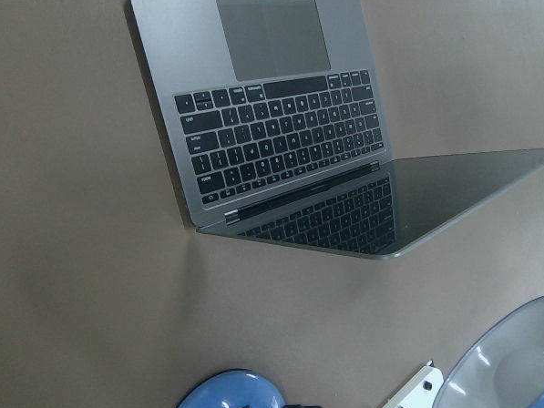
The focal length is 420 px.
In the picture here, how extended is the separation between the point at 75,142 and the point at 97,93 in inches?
1.59

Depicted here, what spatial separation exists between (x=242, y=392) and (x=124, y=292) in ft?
0.49

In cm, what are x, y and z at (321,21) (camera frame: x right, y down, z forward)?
(5.1, -18.9, 43.6)

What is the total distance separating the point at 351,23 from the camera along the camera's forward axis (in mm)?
465

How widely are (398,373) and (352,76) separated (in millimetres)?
405

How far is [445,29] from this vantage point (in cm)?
60.1

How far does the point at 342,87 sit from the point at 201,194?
0.20 metres

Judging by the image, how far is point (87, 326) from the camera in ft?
1.05

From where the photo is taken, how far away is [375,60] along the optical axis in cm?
50.4

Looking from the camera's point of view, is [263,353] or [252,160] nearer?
[252,160]

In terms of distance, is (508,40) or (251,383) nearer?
(251,383)

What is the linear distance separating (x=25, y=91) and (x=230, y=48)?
0.17 meters

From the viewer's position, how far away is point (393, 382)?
582 mm

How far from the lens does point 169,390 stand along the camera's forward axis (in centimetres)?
36.4

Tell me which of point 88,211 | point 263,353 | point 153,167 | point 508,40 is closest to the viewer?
point 88,211

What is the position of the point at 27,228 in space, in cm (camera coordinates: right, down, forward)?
(-16.7, 1.7, 29.1)

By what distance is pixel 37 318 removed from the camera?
0.979ft

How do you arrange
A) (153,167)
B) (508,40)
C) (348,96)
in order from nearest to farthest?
(153,167) < (348,96) < (508,40)

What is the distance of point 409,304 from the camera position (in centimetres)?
59.2

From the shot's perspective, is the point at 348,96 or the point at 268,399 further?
the point at 348,96

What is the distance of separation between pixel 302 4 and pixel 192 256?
0.27m

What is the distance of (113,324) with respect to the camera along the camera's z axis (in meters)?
0.33

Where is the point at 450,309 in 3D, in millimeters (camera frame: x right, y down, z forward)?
(281, 166, 667)
